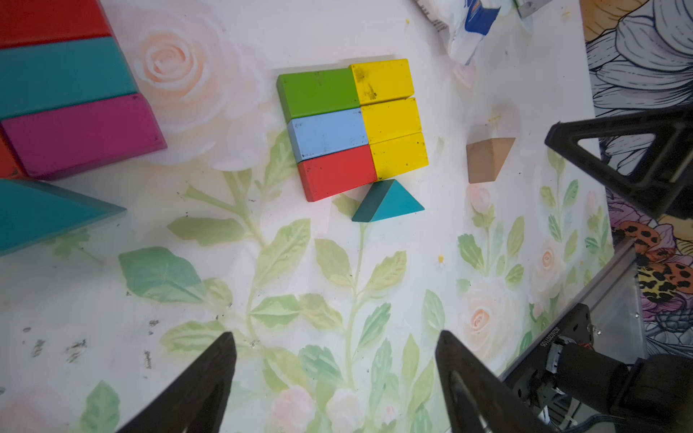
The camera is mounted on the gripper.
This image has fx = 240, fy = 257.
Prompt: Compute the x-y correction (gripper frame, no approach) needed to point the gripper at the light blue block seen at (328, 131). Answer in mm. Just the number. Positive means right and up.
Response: (-8, 54)

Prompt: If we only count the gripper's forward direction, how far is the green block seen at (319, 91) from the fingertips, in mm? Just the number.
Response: 143

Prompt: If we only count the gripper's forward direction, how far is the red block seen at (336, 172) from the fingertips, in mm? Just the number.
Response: 122

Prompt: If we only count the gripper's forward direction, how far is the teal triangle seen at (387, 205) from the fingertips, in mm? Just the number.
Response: 113

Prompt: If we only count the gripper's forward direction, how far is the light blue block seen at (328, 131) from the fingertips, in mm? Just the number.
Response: 133

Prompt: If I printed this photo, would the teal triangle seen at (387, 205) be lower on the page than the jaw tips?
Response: no

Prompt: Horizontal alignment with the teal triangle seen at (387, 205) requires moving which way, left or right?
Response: right

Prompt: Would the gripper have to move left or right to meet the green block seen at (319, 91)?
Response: left

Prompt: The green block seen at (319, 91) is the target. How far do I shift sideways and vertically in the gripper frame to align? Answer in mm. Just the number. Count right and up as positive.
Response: (-15, 80)

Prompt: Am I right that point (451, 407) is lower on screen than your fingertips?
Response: yes

